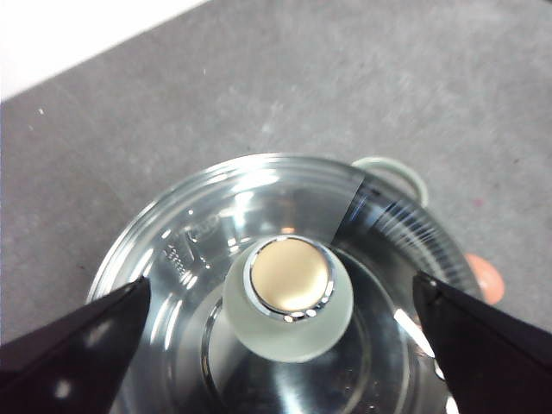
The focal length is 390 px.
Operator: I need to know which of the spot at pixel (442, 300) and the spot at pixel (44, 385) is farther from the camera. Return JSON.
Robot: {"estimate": "spot at pixel (442, 300)"}
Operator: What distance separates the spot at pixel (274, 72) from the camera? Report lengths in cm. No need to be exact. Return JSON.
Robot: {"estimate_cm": 56}
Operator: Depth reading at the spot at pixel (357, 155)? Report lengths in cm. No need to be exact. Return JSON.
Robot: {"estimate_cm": 48}
